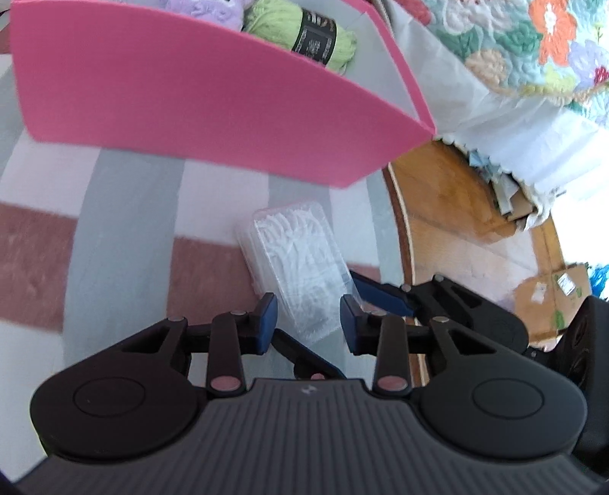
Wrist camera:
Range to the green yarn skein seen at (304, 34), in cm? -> 22.6 cm
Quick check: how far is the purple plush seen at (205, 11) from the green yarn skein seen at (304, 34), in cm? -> 9.9 cm
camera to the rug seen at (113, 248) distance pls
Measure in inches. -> 5.5 in
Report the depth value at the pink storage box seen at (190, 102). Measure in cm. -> 13.5 cm
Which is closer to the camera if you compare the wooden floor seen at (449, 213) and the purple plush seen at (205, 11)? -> the purple plush
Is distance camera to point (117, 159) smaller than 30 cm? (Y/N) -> Y
